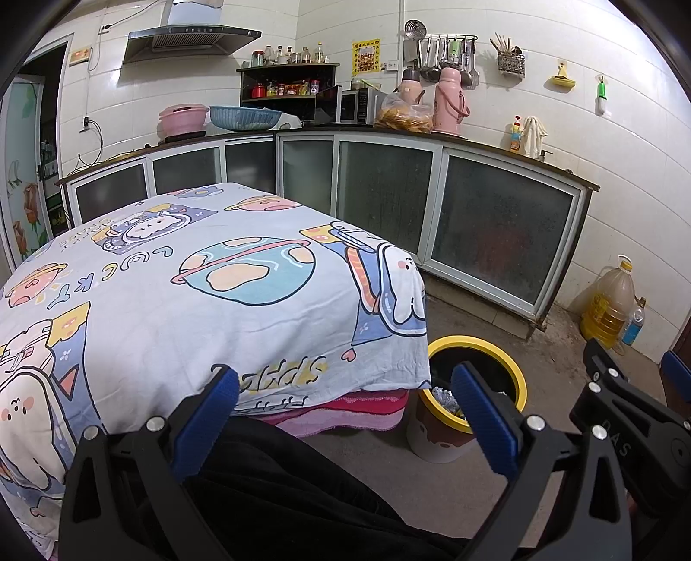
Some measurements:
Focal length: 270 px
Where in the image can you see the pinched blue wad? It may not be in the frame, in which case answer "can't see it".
can't see it
